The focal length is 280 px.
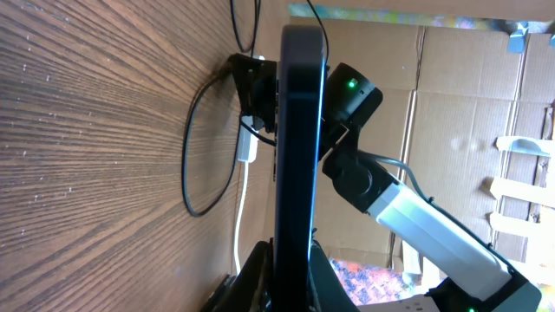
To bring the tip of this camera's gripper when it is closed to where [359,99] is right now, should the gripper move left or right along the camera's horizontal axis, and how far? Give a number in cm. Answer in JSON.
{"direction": "right", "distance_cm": 9.7}

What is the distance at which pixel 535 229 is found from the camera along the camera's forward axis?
0.886 m

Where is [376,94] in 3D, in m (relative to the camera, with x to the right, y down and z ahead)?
(0.118, -0.075, 0.337)

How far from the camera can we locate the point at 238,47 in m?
0.469

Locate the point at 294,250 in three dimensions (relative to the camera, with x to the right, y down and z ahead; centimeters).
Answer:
(0.4, 2.4, 7.2)

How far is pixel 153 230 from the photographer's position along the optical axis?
284 millimetres

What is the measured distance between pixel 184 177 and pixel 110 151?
12.7cm

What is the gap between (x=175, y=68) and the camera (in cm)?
28.6

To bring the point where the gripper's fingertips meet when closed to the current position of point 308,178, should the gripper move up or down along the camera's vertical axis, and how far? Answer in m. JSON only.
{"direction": "up", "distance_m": 0.028}

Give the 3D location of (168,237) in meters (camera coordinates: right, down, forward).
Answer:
(-0.124, 0.093, 0.319)

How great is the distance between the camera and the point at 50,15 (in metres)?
0.154

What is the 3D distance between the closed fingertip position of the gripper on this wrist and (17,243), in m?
0.153

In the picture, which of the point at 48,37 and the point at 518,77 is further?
the point at 518,77

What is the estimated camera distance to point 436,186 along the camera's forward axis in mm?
923

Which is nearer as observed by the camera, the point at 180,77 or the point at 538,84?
the point at 180,77

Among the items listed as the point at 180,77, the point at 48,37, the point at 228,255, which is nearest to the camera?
the point at 48,37

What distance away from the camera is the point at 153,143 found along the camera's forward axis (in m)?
0.266

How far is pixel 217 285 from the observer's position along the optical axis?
1.741 feet

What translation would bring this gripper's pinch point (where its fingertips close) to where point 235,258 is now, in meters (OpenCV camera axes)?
(-0.093, 0.191, 0.522)

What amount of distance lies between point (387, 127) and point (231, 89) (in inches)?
25.52

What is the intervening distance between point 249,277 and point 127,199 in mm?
208

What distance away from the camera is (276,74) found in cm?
37.1

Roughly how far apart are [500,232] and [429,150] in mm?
346

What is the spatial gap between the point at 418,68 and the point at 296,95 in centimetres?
101.0

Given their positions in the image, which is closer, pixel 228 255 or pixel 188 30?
pixel 188 30

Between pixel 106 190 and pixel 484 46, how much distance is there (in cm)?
110.7

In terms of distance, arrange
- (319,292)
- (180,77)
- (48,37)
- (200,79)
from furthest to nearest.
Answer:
(200,79) > (180,77) > (48,37) > (319,292)
